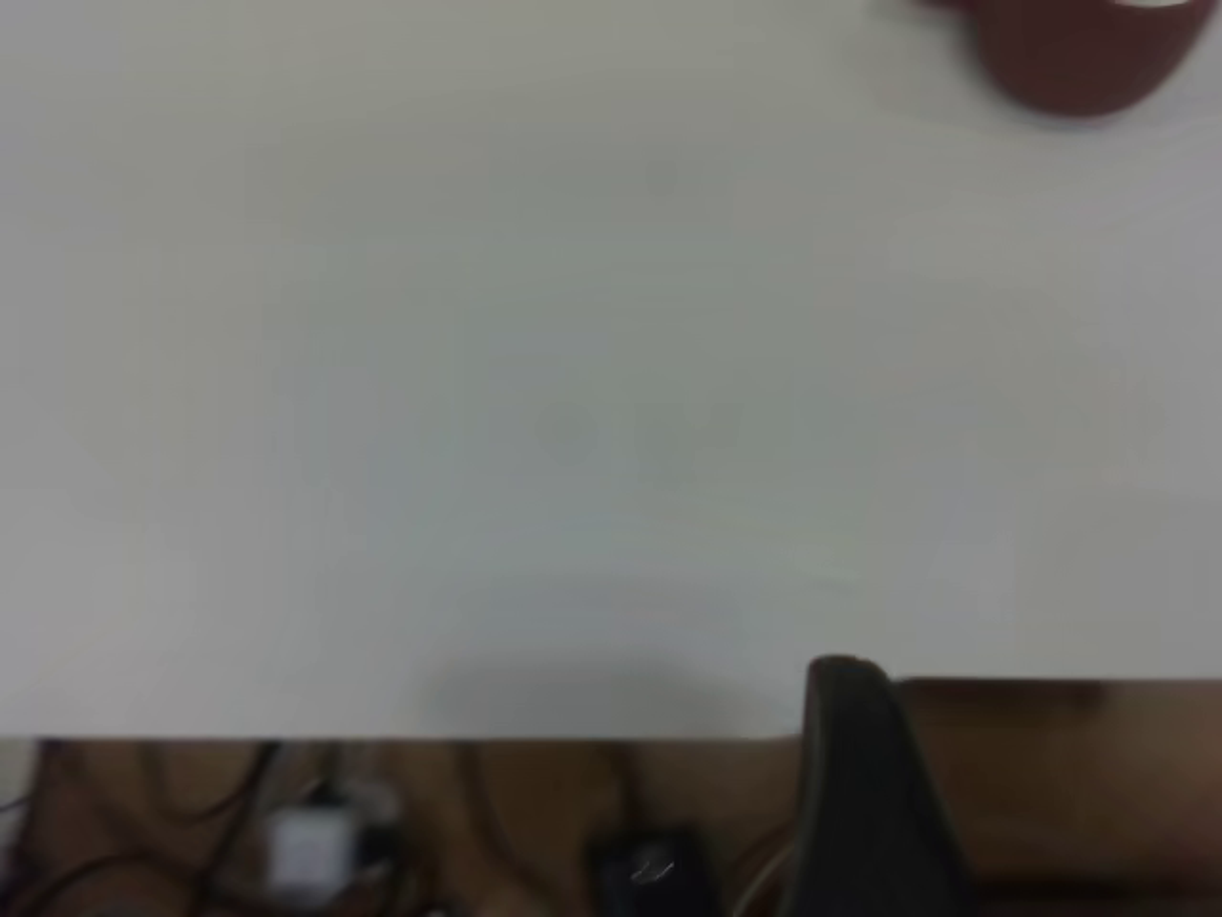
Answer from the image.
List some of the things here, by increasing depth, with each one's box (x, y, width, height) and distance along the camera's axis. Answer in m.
dark red mug: [951, 0, 267, 117]; 0.472 m
white plug: [267, 804, 92, 105]; 1.173 m
black cable: [185, 741, 94, 176]; 1.199 m
black cable: [137, 743, 109, 84]; 1.205 m

